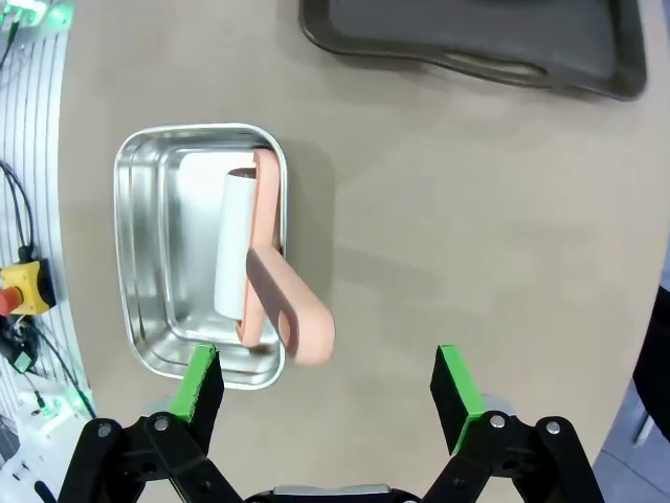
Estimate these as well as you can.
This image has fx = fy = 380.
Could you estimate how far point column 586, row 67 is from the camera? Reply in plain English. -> Roughly 23.4 cm.
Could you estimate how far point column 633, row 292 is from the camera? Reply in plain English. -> Roughly 28.1 cm.
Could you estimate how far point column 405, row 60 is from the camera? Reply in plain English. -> Roughly 25.5 cm.
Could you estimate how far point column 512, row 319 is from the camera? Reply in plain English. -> Roughly 29.5 cm.
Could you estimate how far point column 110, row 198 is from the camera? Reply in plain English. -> Roughly 29.7 cm.
